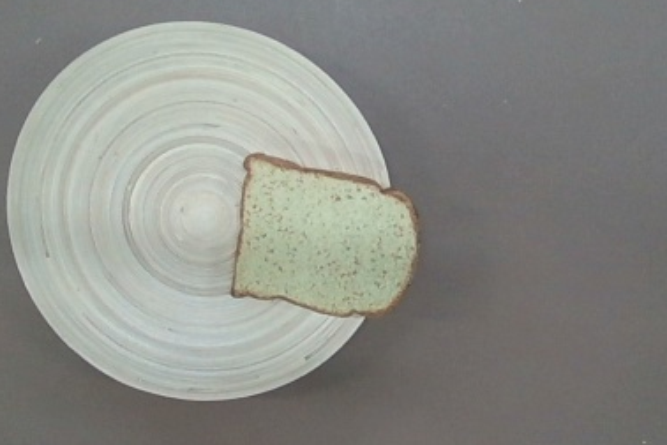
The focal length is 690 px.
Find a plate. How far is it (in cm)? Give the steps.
Position in the image: (133, 149)
Edges: (158, 392), (227, 26)
Apparent size = √((227 − 158)² + (392 − 26)²) = 372 px
Physical size ≈ 29.7 cm
Depth = focal length × physical size / apparent size = 690 × 29.7 / 372 = 55.1 cm
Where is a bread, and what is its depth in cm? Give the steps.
Position in the image: (329, 237)
Edges: (240, 223), (417, 258)
Apparent size = √((417 − 240)² + (258 − 223)²) = 180 px
Physical size ≈ 14.1 cm
Depth = focal length × physical size / apparent size = 690 × 14.1 / 180 = 54.0 cm
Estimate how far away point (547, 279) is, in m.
0.59
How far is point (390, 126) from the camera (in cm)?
55.3
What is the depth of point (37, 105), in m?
0.50
